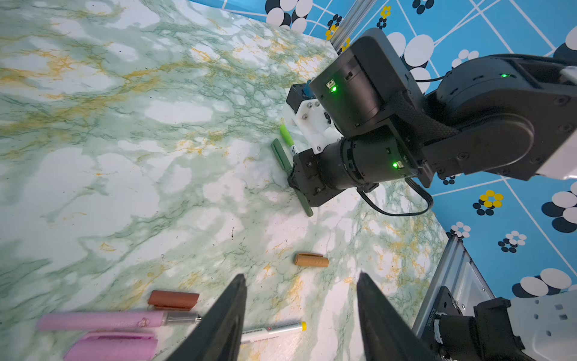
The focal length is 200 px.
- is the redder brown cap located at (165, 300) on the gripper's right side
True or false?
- False.
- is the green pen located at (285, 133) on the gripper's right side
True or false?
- False.
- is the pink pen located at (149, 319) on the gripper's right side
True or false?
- False.
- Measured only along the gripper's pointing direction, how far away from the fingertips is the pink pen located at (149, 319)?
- 4.3 centimetres.
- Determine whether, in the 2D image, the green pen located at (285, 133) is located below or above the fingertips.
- Above.
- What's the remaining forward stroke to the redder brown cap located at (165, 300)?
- 5.7 centimetres.
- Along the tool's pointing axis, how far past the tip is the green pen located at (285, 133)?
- 29.8 centimetres.
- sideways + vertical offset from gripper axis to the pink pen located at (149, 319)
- Left by 13.2 centimetres and down by 10.4 centimetres.
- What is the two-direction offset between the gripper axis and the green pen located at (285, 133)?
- Left by 2.3 centimetres and down by 2.7 centimetres.
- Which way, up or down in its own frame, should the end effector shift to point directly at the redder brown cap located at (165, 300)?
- Down.
